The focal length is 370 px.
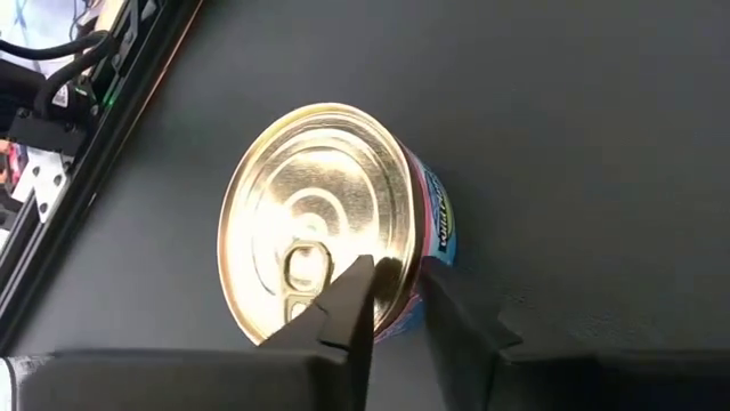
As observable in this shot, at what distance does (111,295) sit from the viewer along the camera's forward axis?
0.264 metres

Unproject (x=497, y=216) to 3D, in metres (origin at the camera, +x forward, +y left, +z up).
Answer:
(0.129, -0.045, -0.002)

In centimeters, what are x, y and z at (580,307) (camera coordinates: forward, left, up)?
(11.2, -6.5, -3.0)

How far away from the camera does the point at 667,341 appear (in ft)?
0.328

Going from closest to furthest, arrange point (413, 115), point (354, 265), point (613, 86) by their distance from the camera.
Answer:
point (354, 265) < point (613, 86) < point (413, 115)

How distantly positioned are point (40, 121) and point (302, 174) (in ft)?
0.854

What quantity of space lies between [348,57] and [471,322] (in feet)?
0.477

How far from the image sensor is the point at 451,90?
0.477ft

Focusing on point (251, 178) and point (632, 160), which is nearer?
point (632, 160)

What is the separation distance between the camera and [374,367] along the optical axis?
0.145m

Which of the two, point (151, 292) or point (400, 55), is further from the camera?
point (151, 292)

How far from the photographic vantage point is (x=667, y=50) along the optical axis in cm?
11.0

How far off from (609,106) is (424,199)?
0.221ft

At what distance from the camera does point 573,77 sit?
12.2 centimetres

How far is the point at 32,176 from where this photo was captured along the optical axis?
32.8 centimetres

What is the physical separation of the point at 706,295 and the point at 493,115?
8.1cm

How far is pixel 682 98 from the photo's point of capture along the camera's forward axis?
0.347 feet
